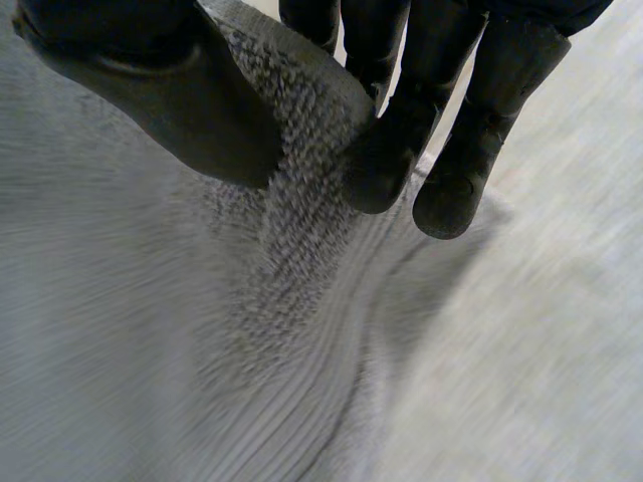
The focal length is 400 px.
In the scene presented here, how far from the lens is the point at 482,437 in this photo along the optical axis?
0.49m

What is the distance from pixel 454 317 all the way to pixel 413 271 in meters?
0.08

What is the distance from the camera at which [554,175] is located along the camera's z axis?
54.9cm

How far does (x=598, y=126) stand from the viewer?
0.55 m

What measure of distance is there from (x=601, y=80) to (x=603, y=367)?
398mm

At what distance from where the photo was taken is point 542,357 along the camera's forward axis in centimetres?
49.6

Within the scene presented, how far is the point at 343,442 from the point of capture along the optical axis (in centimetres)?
53.6

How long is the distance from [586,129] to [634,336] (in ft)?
0.93

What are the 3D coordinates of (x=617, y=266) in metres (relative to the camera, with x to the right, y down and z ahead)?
(0.382, 0.037, 0.499)

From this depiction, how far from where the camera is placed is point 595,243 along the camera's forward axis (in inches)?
20.18

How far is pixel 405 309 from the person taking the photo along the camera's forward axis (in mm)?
559

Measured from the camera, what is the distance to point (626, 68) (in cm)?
55.9

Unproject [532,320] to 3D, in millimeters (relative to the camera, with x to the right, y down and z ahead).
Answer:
(279, 108, 510)

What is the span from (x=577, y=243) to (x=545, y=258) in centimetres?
4.5

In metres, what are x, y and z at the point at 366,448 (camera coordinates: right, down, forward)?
(0.064, 0.281, 0.524)

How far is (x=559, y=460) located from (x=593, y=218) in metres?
0.31

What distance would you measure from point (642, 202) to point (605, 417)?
0.28 m

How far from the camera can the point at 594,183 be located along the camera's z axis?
1.745ft
